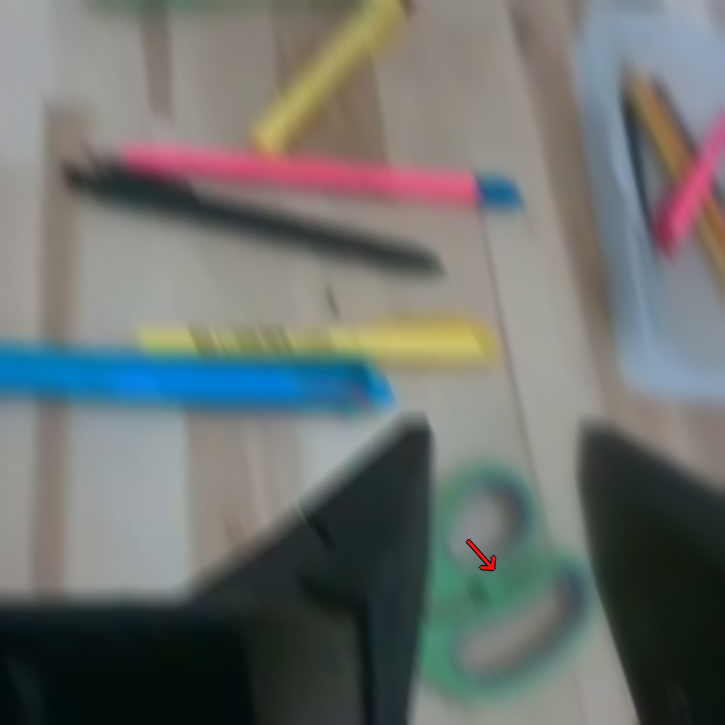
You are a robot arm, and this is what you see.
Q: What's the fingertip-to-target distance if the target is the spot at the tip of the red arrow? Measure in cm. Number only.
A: 17
